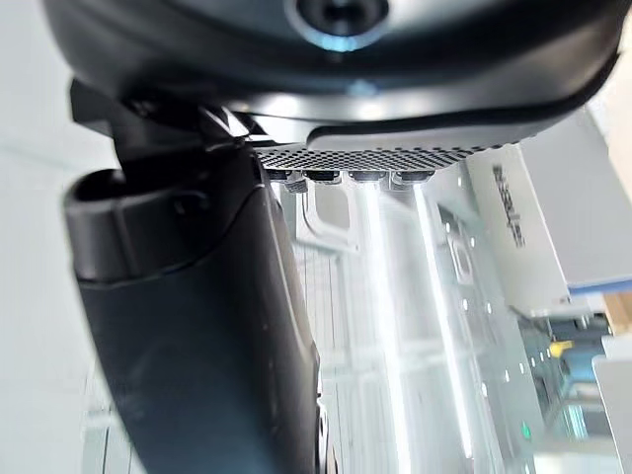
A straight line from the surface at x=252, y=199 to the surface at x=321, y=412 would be 0.069 m long.
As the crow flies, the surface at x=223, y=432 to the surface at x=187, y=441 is 0.009 m.
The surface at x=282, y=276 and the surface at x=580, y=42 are 0.067 m apart.
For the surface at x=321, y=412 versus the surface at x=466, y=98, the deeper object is the surface at x=321, y=412.
